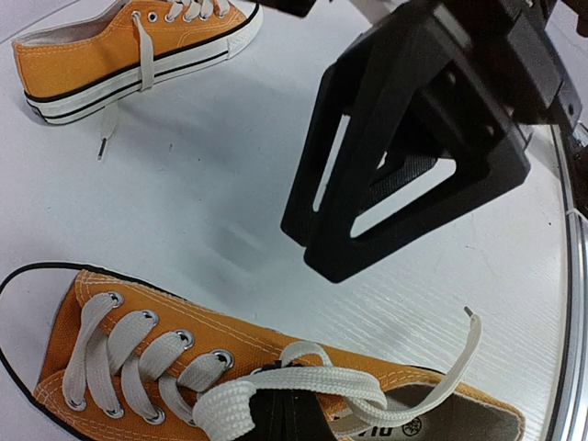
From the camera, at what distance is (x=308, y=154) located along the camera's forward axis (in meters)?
0.127

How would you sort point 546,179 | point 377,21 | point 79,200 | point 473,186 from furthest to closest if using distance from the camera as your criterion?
point 546,179 > point 79,200 > point 377,21 > point 473,186

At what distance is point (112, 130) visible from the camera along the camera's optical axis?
0.675 feet

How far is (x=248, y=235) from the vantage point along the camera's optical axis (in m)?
0.188

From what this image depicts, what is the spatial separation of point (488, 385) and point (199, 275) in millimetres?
208

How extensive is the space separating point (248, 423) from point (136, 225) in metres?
0.147

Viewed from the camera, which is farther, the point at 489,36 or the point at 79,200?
the point at 79,200

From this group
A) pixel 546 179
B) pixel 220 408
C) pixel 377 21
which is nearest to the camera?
pixel 220 408

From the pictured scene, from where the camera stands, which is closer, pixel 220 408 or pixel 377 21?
pixel 220 408

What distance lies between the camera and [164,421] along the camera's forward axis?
0.312ft

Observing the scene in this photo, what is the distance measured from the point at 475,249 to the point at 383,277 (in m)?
0.096

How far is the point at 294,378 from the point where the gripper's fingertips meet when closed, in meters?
0.020

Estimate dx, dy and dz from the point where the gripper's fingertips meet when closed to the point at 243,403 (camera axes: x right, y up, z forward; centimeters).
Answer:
(-1.0, 0.7, -2.8)

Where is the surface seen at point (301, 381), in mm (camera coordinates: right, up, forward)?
(4, -44, 75)

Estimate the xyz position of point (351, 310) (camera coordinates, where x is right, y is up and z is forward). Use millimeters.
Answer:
(39, -57, 177)

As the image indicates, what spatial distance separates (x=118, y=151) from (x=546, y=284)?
0.383m

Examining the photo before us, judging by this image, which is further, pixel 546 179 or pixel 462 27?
pixel 546 179

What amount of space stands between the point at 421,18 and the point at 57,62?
0.747 feet

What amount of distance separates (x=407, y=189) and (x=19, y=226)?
0.283 meters

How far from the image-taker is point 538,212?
0.880 ft

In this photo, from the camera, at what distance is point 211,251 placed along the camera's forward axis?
0.584 feet

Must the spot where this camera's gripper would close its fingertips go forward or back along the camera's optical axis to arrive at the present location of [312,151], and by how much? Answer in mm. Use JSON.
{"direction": "forward", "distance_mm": 32}

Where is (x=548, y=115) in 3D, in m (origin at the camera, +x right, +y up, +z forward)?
(0.082, 0.031, 0.071)

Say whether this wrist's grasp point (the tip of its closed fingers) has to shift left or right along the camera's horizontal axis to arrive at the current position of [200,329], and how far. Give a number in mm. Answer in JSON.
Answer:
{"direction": "left", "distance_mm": 33}

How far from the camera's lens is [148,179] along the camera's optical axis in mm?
192

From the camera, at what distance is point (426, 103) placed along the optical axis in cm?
8.3

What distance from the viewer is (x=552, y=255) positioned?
241mm
